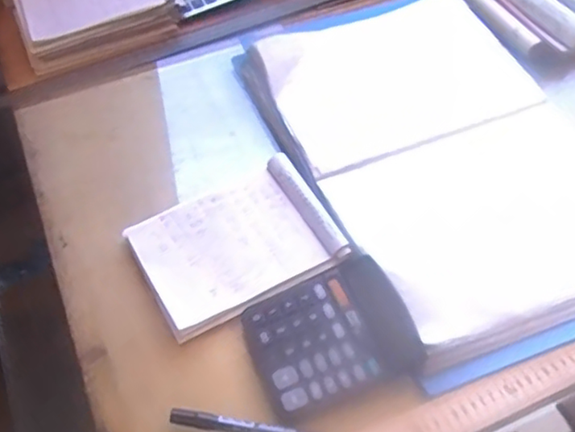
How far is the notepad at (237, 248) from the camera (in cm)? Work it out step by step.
Opposite edges: (150, 289), (319, 201)
Actual size ≈ 19.8 cm
Size in pixels = √((319 - 150)² + (289 - 201)²) = 191 px
Focal length ≈ 620 px
Depth = focal length × actual size / size in pixels = 620 × 19.8 / 191 = 64.3 cm
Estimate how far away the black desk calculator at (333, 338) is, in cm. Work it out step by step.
Opposite edges: (257, 375), (406, 306)
Actual size ≈ 15.4 cm
Size in pixels = √((406 - 257)² + (375 - 306)²) = 164 px
Depth = focal length × actual size / size in pixels = 620 × 15.4 / 164 = 58.2 cm
